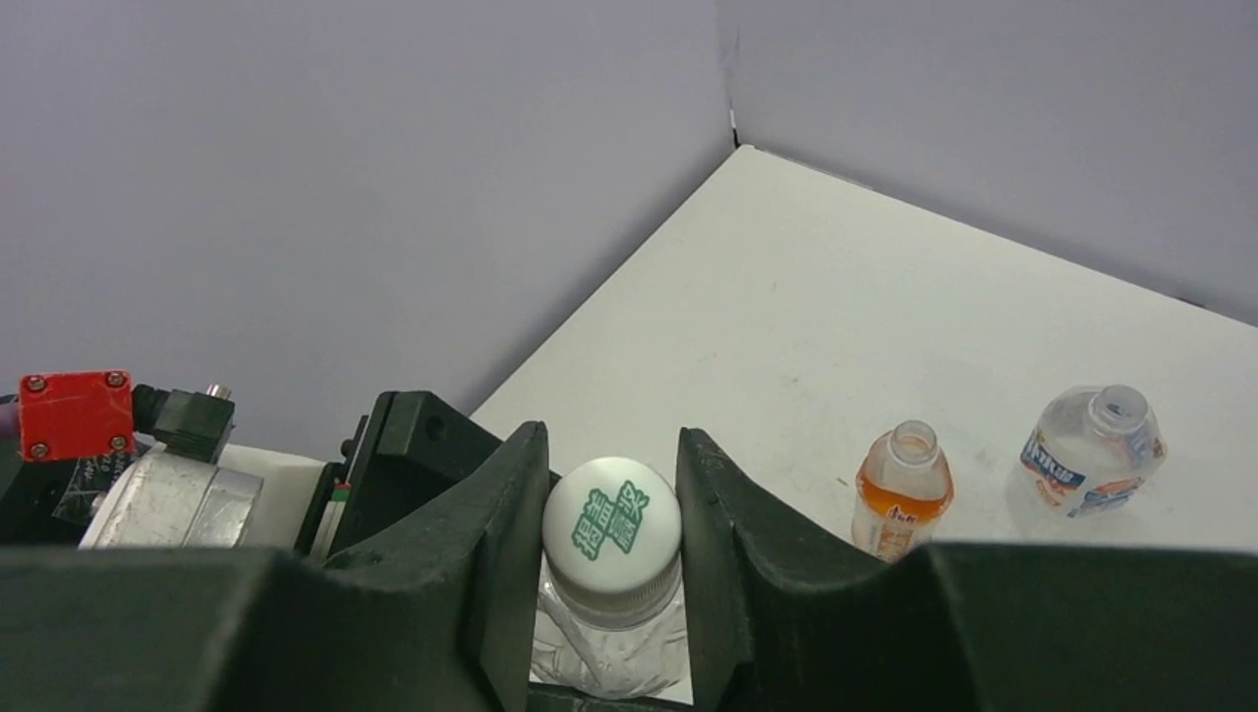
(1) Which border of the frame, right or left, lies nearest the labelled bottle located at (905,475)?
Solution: Right.
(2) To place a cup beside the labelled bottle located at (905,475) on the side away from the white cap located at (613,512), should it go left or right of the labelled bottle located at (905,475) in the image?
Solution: Right.
